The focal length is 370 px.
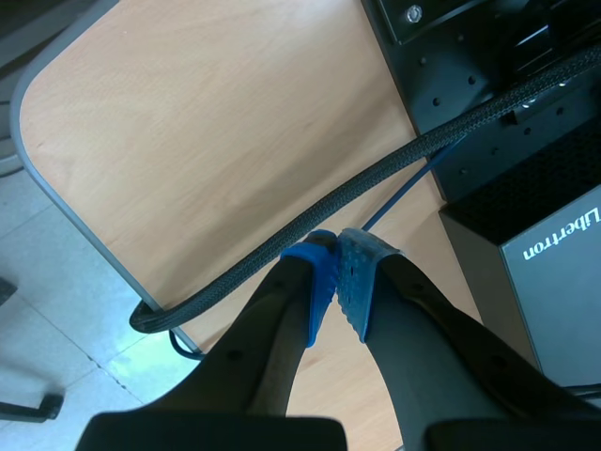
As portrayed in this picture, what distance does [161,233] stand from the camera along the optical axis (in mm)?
265

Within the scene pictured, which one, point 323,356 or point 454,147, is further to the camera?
point 323,356

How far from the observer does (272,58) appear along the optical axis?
9.43 inches

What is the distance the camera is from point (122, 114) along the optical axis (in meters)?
0.23

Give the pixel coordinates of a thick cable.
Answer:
(297,226)

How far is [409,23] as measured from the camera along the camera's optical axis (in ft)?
0.76

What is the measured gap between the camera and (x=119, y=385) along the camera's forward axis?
43.53 inches

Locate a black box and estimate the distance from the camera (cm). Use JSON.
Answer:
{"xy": [553, 235], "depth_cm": 24.0}

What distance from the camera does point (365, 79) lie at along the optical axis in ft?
0.84

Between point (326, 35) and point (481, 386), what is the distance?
238 mm

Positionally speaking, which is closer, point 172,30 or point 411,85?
point 172,30

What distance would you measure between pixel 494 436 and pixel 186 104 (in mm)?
243

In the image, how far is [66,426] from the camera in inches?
44.11

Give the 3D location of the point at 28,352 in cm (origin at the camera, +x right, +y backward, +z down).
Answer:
(-76.0, -101.0, 33.2)

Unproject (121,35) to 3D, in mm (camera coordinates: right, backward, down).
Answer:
(-108, -218, -118)

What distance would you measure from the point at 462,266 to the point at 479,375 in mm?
280

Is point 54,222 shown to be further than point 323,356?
Yes

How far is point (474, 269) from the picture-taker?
0.981 feet

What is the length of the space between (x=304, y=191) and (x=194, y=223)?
83 millimetres
